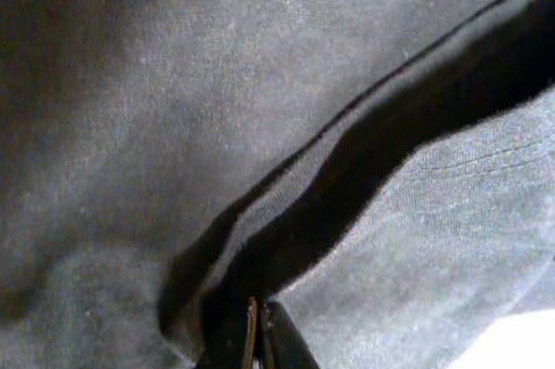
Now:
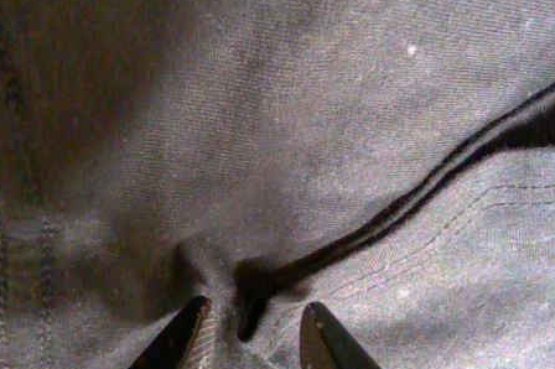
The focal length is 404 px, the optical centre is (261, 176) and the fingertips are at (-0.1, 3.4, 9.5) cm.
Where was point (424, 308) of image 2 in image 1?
[334, 278]
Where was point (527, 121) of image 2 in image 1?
[414, 81]
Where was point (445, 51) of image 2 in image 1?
out of view
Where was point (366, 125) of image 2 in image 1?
[244, 75]
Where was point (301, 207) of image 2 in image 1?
[186, 168]
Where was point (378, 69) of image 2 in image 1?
[250, 14]
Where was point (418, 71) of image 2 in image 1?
[291, 18]
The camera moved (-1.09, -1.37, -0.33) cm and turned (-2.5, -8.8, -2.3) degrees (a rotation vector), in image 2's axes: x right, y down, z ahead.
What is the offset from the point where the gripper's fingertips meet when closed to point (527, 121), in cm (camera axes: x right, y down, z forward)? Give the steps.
Match in image 1: (414, 81)
Lens distortion: small
Corrected for the turn = (414, 81) rotated by (2.5, 8.8, 2.3) degrees = (497, 62)
Disparity in y = 62 - 121 = -59 px
Pixels from centre = 62 - 176 = -114 px
Depth = (focal length * move down - pixels from centre * move ahead) / disparity = (404 * (-1.37) - (-114) * (-0.33)) / (-59) = (-553.48 - 37.62) / (-59) = -591.1 / (-59) = 10.0 cm
Right of the camera = (x - centre x) * depth / focal length = (527 - 261) * 10.0 / 404 = 6.6 cm
Down from the camera = (y - centre y) * depth / focal length = (121 - 176) * 10.0 / 404 = -1.4 cm
Offset = (right, down, depth) - fingertips = (6.6, -1.4, 10.0) - (-0.1, 3.4, 9.5) = (6.7, -4.8, 0.5) cm
Between the fingers? no
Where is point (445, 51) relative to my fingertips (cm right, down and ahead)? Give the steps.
Match in image 1: out of view, so can't triangulate
Depth ≈ 7.7 cm
Right of the camera = (x - centre x) * depth / focal length = (445 - 261) * 7.7 / 404 = 3.5 cm
Down from the camera = (y - centre y) * depth / focal length = (51 - 176) * 7.7 / 404 = -2.4 cm
Offset = (right, down, depth) - fingertips = (3.5, -2.4, 7.7) - (-0.1, 3.4, 9.5) = (3.6, -5.8, -1.8) cm
Between the fingers? no
